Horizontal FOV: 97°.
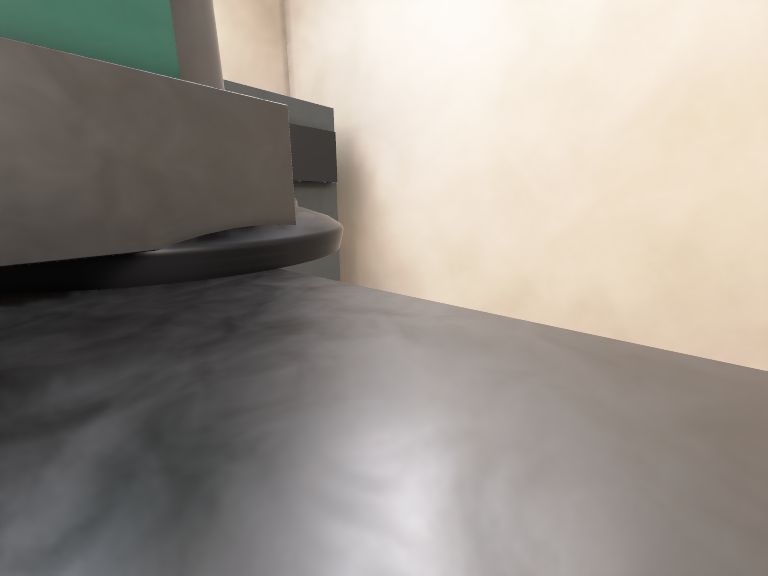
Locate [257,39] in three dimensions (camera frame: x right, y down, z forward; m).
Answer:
(-0.685, -1.346, 1.829)

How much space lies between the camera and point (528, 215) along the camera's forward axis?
4.348 ft

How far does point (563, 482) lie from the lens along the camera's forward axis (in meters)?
0.116

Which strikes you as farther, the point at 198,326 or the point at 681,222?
the point at 681,222

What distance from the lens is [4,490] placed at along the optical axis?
115 millimetres

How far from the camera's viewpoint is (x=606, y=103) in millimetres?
1104

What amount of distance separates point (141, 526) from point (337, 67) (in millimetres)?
2073

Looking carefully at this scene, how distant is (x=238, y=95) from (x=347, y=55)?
1.603 m

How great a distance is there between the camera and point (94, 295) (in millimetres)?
346

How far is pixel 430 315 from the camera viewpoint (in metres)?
0.282

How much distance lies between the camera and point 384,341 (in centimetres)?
23.1

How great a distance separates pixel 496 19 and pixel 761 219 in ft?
3.523

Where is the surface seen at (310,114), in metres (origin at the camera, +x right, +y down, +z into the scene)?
(-0.339, -0.801, 1.558)

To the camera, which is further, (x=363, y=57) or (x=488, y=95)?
(x=363, y=57)

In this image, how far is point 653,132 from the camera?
3.436ft

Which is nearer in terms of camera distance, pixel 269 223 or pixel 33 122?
pixel 33 122

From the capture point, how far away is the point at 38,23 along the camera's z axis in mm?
306

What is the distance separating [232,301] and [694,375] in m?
0.346

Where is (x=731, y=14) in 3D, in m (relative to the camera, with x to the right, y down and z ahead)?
(0.928, -0.731, 0.902)

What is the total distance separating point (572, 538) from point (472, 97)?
155.4 centimetres

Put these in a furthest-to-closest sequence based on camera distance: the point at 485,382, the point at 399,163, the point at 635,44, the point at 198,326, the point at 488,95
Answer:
the point at 399,163, the point at 488,95, the point at 635,44, the point at 198,326, the point at 485,382

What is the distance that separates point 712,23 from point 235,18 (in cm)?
195.5

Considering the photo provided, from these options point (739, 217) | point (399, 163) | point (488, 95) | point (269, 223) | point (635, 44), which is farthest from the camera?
point (399, 163)
